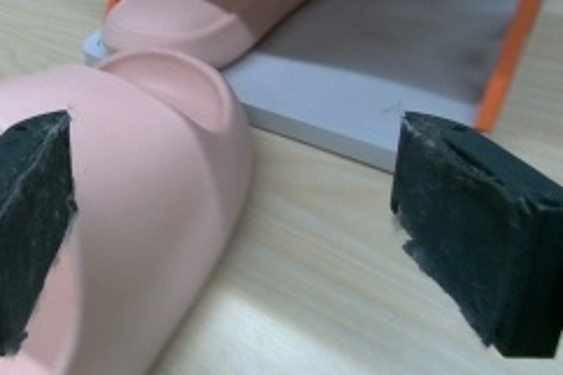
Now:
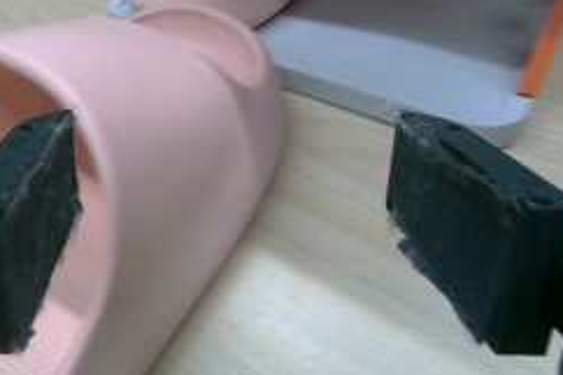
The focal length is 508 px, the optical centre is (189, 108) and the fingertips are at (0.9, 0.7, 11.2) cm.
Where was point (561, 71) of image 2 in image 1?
[516, 103]
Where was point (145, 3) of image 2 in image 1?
[118, 46]
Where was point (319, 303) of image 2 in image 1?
[285, 345]
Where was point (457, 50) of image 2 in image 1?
[418, 84]
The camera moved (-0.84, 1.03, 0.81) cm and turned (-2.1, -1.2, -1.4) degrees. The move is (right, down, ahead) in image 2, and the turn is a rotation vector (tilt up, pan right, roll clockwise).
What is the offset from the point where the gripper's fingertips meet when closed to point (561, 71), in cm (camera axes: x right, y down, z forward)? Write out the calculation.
In image 1: (516, 103)
Lens distortion: small
With the camera's turn undone = (516, 103) rotated by (2.1, 1.2, 1.4) degrees = (532, 92)
Disparity in x = 532 - 561 = -29 px
Pixels from centre = 532 - 189 = 343 px
Depth = (focal length * move right - pixels from centre * move ahead) / disparity = (508 * (-0.84) - 343 * 0.81) / (-29) = (-426.72 - 277.83) / (-29) = -704.55 / (-29) = 24.3 cm
Right of the camera ≈ 18.0 cm
Down from the camera ≈ -1.8 cm
Offset = (right, down, depth) - fingertips = (18.0, -1.8, 24.3) - (0.9, 0.7, 11.2) = (17.1, -2.5, 13.1) cm
Between the fingers? no
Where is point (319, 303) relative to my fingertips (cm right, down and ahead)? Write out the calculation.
In image 1: (285, 345)
Lens distortion: small
With the camera's turn undone = (285, 345) rotated by (2.1, 1.2, 1.4) degrees = (289, 326)
Disparity in x = 289 - 319 = -30 px
Pixels from centre = 289 - 189 = 100 px
Depth = (focal length * move right - pixels from centre * move ahead) / disparity = (508 * (-0.84) - 100 * 0.81) / (-30) = (-426.72 - 81) / (-30) = -507.72 / (-30) = 16.9 cm
Right of the camera = (x - centre x) * depth / focal length = (319 - 189) * 16.9 / 508 = 4.3 cm
Down from the camera = (y - centre y) * depth / focal length = (303 - 108) * 16.9 / 508 = 6.5 cm
Offset = (right, down, depth) - fingertips = (4.3, 6.5, 16.9) - (0.9, 0.7, 11.2) = (3.4, 5.8, 5.7) cm
Between the fingers? no
